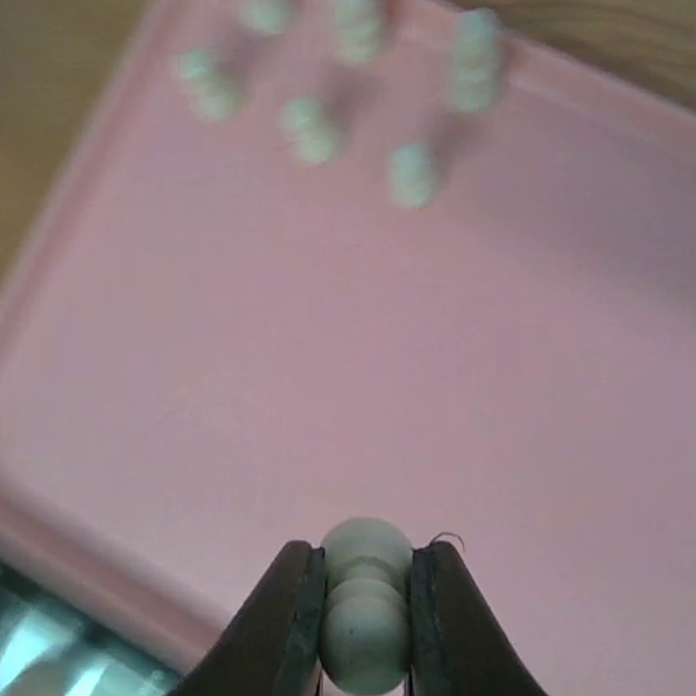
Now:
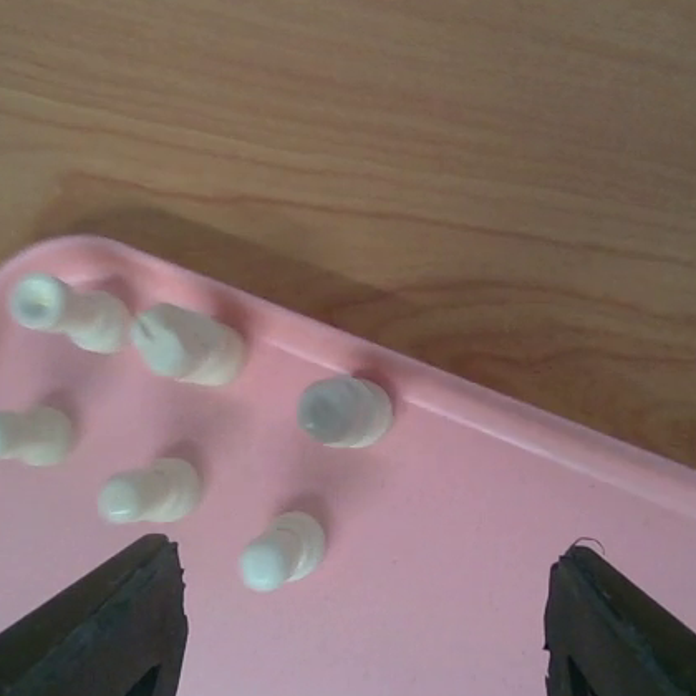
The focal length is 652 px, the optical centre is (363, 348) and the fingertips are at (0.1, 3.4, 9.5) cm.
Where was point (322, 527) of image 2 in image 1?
[437, 172]
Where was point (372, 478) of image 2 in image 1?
[478, 138]
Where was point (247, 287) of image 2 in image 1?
out of view
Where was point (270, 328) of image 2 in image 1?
[412, 18]
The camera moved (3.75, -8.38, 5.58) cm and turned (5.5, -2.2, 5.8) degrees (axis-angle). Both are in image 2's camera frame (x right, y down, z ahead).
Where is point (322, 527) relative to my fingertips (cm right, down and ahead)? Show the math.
Match in image 1: (437, 172)
Lens distortion: small
Corrected for the turn = (437, 172) rotated by (-5.5, 2.2, -5.8) degrees = (446, 229)
Disparity in y = 229 - 527 = -298 px
Pixels from centre = 229 - 348 = -119 px
Depth = (focal length × move down - pixels from centre × move ahead) / disparity = (652 × (-8.38) - (-119) × 5.58) / (-298) = (-5463.76 - (-664.02)) / (-298) = -4799.74 / (-298) = 16.1 cm
Right of the camera = (x - centre x) × depth / focal length = (322 - 363) × 16.1 / 652 = -1.0 cm
Down from the camera = (y - centre y) × depth / focal length = (527 - 348) × 16.1 / 652 = 4.4 cm
Offset = (right, down, depth) - fingertips = (-1.0, 4.4, 16.1) - (0.1, 3.4, 9.5) = (-1.1, 1.0, 6.6) cm
Is that point where the fingertips would close? no
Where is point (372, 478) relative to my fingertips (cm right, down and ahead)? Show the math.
Match in image 1: (478, 138)
Lens distortion: small
Corrected for the turn = (478, 138) rotated by (-5.5, 2.2, -5.8) degrees = (482, 192)
Disparity in y = 192 - 478 = -286 px
Pixels from centre = 192 - 348 = -156 px
Depth = (focal length × move down - pixels from centre × move ahead) / disparity = (652 × (-8.38) - (-156) × 5.58) / (-286) = (-5463.76 - (-870.48)) / (-286) = -4593.28 / (-286) = 16.1 cm
Right of the camera = (x - centre x) × depth / focal length = (372 - 363) × 16.1 / 652 = 0.2 cm
Down from the camera = (y - centre y) × depth / focal length = (478 - 348) × 16.1 / 652 = 3.2 cm
Offset = (right, down, depth) - fingertips = (0.2, 3.2, 16.1) - (0.1, 3.4, 9.5) = (0.1, -0.2, 6.6) cm
Is that point where the fingertips would close? no
